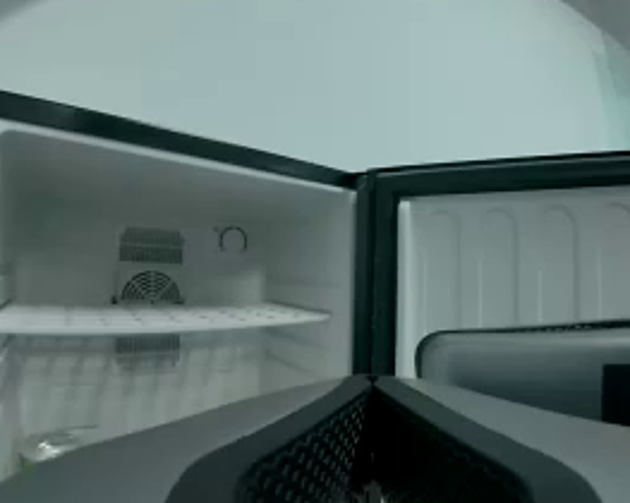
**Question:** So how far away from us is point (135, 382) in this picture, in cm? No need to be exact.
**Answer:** Around 48 centimeters.

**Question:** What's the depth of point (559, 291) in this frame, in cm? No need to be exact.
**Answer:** Around 32 centimeters.

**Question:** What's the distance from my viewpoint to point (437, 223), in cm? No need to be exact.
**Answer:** Around 37 centimeters.

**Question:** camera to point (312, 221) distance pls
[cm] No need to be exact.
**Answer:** Around 50 centimeters.

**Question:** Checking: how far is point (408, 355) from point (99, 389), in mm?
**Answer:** Around 398 millimeters.

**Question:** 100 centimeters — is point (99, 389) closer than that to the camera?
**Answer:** Yes.

